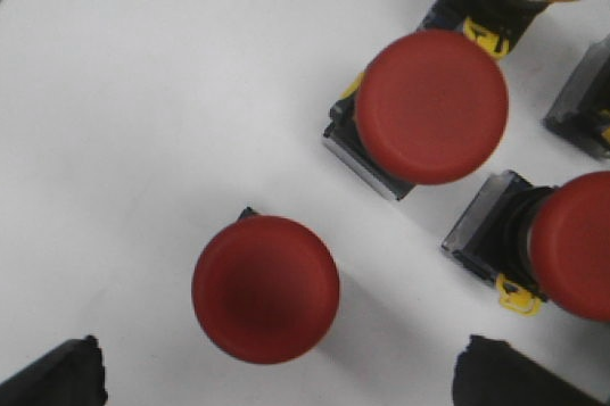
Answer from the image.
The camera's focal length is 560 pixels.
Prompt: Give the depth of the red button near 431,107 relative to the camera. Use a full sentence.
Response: In camera coordinates, the red button near 431,107 has a depth of 140 mm.

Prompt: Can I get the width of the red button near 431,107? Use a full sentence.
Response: For the red button near 431,107, the width is 38 mm.

